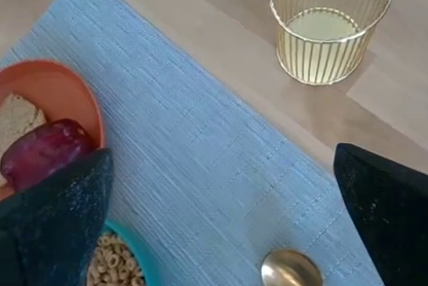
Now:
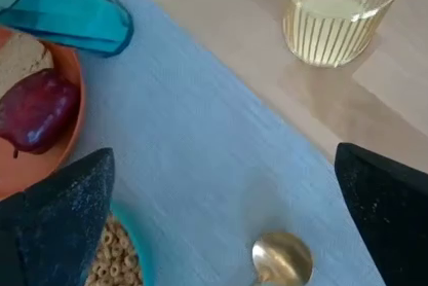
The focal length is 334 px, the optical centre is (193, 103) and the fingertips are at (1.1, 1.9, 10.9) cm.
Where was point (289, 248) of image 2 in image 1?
[297, 266]
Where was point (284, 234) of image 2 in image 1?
[292, 252]
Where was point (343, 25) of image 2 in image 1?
[332, 45]
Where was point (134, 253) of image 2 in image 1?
[141, 275]
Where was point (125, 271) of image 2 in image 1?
out of view
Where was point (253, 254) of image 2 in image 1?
[262, 274]
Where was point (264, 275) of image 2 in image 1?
out of view
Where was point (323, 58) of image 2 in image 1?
[317, 76]
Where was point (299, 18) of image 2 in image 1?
[289, 41]
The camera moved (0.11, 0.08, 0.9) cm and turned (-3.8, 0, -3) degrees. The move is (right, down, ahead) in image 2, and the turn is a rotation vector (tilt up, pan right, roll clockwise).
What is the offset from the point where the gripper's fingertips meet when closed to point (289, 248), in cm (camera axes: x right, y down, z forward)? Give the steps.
Same point in image 1: (297, 266)
Lens distortion: small
Without the rotation = (297, 266) rotated by (3.8, 0, 3) degrees = (286, 244)
Disparity in y = 244 − 248 = -4 px, too small to triangulate
Depth ≈ 26.4 cm
Right of the camera = (x − centre x) × depth / focal length = (289 − 193) × 26.4 / 334 = 7.6 cm
Down from the camera = (y − centre y) × depth / focal length = (248 − 103) × 26.4 / 334 = 11.5 cm
Offset = (right, down, depth) − fingertips = (7.6, 11.5, 26.4) − (1.1, 1.9, 10.9) = (6.5, 9.6, 15.5) cm
Would the fingertips close on that exact spot? no
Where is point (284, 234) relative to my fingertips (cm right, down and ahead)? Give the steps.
Same point in image 1: (292, 252)
Lens distortion: small
Without the rotation = (292, 252) rotated by (3.8, 0, 3) degrees = (282, 231)
Disparity in y = 231 − 234 = -3 px, too small to triangulate
Depth ≈ 27.3 cm
Right of the camera = (x − centre x) × depth / focal length = (284 − 193) × 27.3 / 334 = 7.4 cm
Down from the camera = (y − centre y) × depth / focal length = (234 − 103) × 27.3 / 334 = 10.7 cm
Offset = (right, down, depth) − fingertips = (7.4, 10.7, 27.3) − (1.1, 1.9, 10.9) = (6.3, 8.8, 16.4) cm
Would the fingertips close on that exact spot? no
